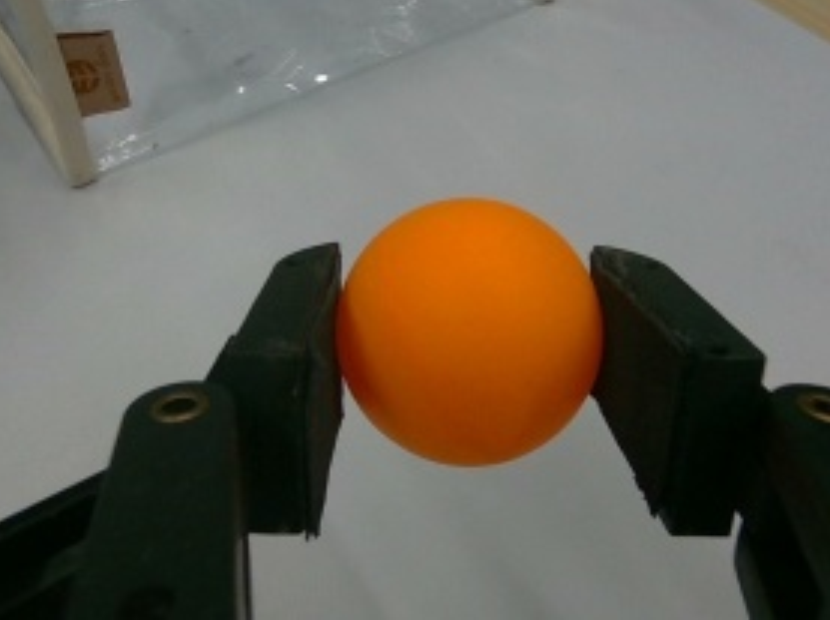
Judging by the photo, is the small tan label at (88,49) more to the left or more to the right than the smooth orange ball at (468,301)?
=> left
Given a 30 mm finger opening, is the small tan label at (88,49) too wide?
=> No.
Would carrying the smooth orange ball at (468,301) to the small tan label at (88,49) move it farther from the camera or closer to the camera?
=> farther
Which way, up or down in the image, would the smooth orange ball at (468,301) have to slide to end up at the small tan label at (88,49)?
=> up
